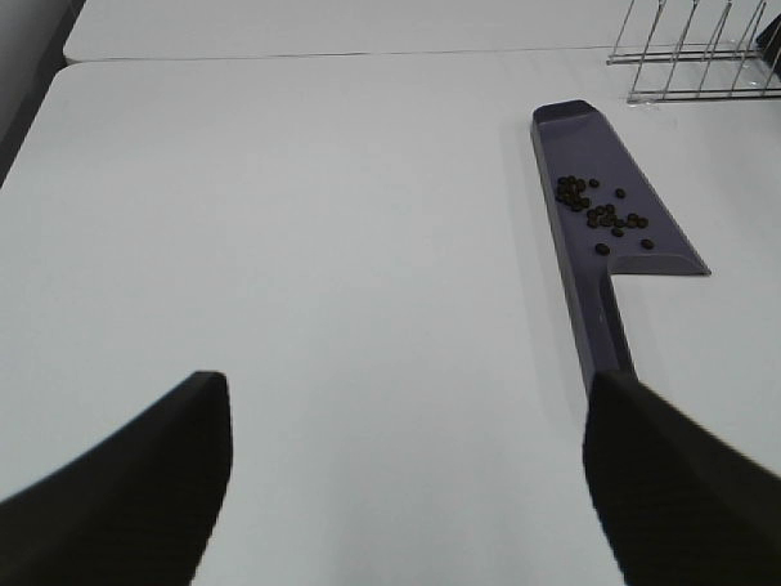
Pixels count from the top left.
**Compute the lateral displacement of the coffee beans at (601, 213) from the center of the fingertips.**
right: 16.3 cm

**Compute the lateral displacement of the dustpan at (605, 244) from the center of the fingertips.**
right: 15.9 cm

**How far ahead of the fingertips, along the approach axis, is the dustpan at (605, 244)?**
36.3 cm

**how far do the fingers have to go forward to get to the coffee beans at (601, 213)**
39.2 cm

